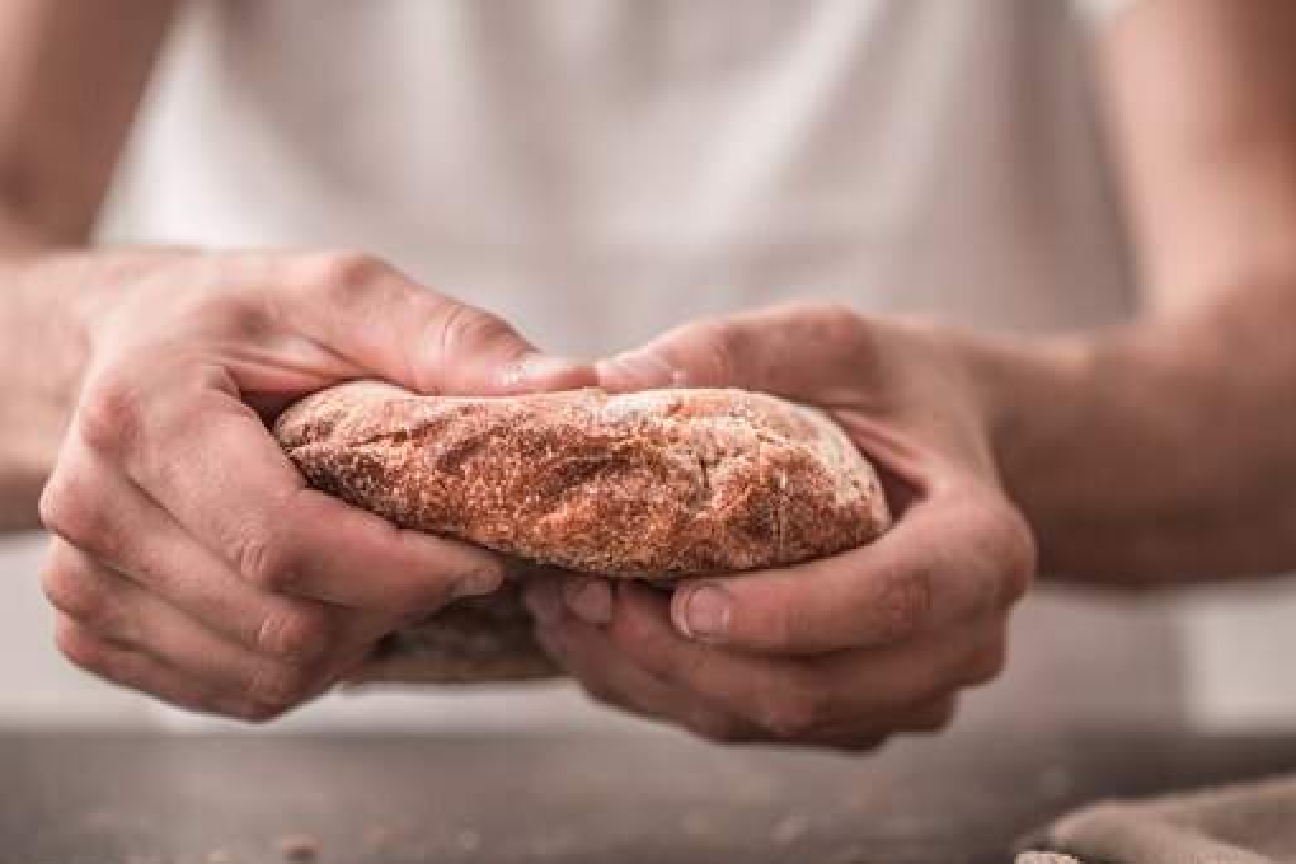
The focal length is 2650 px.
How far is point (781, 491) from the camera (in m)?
0.683
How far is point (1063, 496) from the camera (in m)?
0.983
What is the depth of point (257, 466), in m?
0.668
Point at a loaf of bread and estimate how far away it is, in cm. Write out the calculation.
Pixel: (580, 494)
Endpoints: (311, 484), (880, 489)
Apparent size = √((880 - 311)² + (489 - 484)²) = 569 px
Actual size ≈ 14.5 cm
Depth = focal length × actual size / apparent size = 2650 × 14.5 / 569 = 67.5 cm
